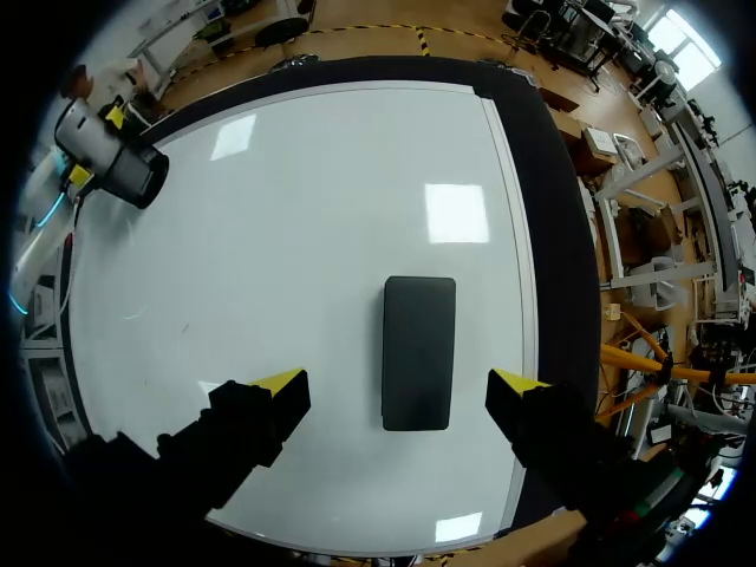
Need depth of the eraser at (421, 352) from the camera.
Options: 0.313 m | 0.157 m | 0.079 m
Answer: 0.157 m
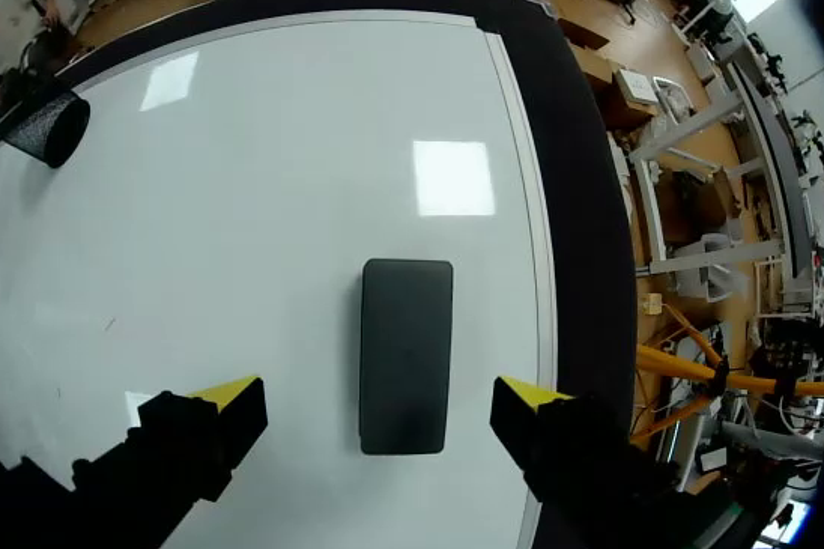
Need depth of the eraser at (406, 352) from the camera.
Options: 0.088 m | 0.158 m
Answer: 0.158 m
